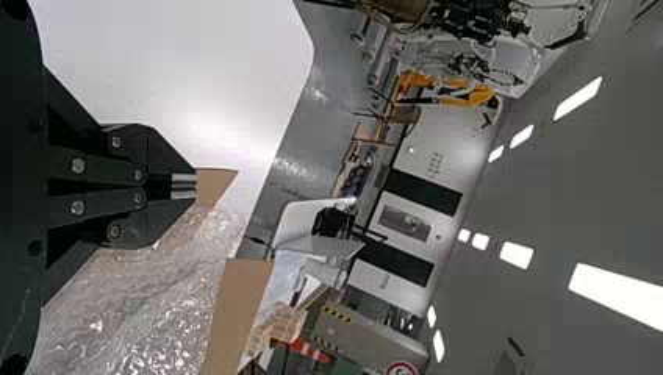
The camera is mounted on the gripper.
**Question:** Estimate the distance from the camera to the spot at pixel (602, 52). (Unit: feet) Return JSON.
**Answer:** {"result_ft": 14.7}

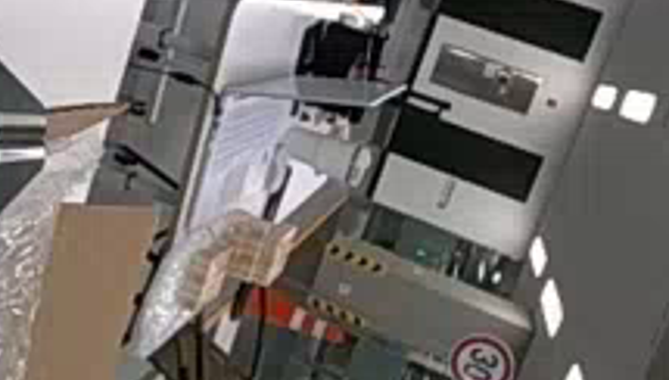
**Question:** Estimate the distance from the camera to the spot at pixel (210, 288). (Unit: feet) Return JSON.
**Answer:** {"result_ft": 4.0}

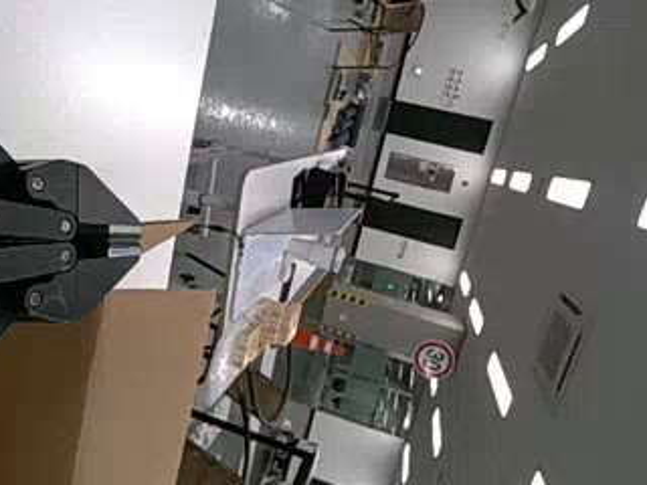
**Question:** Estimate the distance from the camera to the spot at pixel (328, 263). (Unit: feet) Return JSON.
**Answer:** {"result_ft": 4.9}

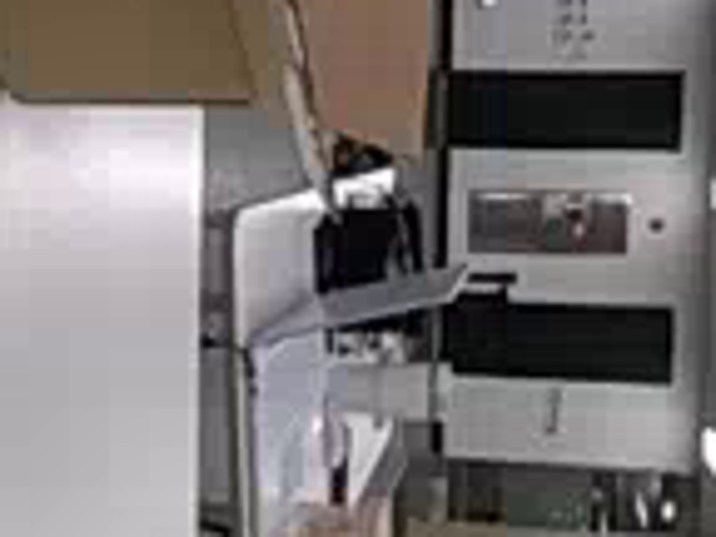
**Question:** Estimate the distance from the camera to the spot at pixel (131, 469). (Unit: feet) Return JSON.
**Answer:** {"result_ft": 2.0}

